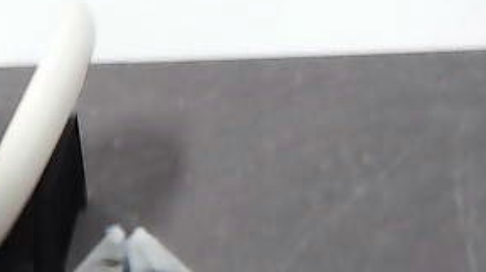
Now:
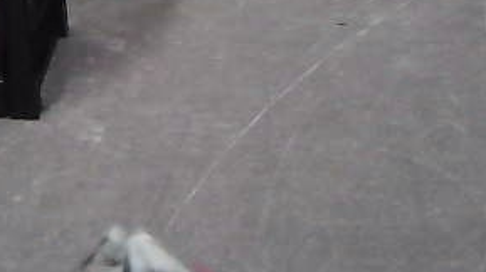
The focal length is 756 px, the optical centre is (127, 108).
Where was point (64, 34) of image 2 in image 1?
[84, 207]
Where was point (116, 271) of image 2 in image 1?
on the gripper
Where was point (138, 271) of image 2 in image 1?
on the gripper
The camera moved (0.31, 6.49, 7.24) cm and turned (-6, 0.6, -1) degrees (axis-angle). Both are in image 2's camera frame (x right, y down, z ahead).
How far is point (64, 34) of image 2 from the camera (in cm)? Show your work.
Match in image 1: (84, 207)
Lens distortion: small
With the camera's turn undone = (84, 207) rotated by (6, -0.6, 1) degrees = (75, 126)
Parallax in y = 126 - 34 = 92 px
Pixels from centre = 126 - 108 = 18 px
Depth = (focal length * move down - pixels from centre * move ahead) / parallax = (756 * 6.49 - 18 * 7.24) / 92 = (4906.44 - 130.32) / 92 = 4776.12 / 92 = 51.9 cm
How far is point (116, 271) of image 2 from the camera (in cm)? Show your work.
Match in image 1: it moves with the camera, so can't triangulate
Estimated depth ≈ 11.2 cm
